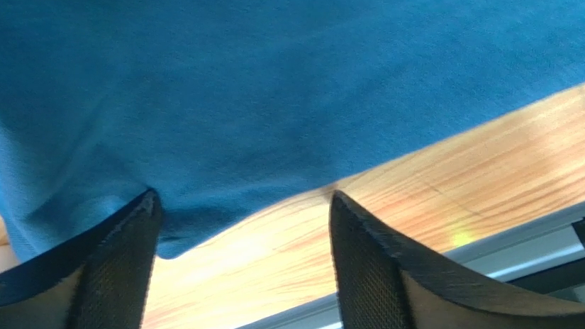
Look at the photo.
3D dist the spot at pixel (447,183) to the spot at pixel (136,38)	0.106 metres
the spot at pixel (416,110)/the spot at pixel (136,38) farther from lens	the spot at pixel (416,110)
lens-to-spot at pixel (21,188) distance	0.113 metres
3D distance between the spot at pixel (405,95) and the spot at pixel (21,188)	0.101 metres
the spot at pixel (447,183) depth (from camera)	0.154 metres
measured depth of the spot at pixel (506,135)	0.137 metres
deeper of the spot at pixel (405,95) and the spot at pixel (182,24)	the spot at pixel (405,95)
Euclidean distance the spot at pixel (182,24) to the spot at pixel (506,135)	0.096 metres
